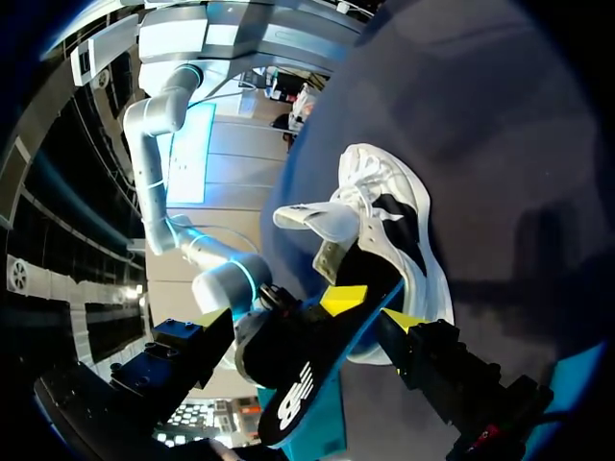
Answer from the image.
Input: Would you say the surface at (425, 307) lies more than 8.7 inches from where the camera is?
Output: Nope
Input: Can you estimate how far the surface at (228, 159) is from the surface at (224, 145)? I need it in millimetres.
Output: 251 millimetres
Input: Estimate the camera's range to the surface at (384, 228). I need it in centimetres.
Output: 19.0 centimetres
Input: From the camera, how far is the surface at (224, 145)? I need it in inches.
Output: 95.4 inches
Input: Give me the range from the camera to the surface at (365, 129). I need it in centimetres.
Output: 31.5 centimetres
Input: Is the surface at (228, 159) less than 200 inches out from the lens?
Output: Yep
